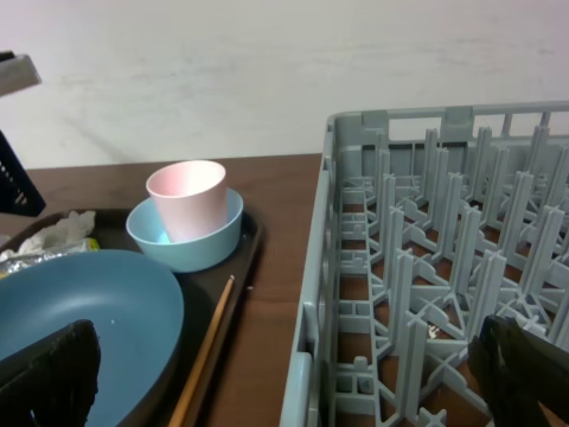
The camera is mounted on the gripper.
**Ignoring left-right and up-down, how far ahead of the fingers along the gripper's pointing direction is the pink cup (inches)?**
About 9.5in

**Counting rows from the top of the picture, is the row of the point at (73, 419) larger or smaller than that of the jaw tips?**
Larger

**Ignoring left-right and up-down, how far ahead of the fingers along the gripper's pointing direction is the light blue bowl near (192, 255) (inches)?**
About 9.4in

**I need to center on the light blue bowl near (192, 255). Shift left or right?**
Left

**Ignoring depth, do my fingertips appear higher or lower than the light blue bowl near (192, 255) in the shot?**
Lower

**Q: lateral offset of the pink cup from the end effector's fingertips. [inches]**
3.6in left

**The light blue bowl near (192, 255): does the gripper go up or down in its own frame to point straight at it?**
Down

